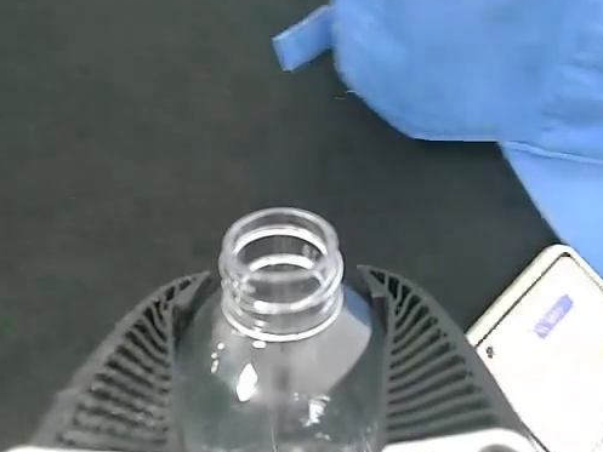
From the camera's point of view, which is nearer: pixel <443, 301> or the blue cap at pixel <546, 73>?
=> blue cap at pixel <546, 73>
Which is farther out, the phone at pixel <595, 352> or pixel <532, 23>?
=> phone at pixel <595, 352>
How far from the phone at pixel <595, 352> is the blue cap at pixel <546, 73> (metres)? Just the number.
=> 0.12
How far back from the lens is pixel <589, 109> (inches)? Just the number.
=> 8
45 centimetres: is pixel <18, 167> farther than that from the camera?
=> No.
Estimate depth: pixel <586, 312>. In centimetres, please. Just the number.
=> 24
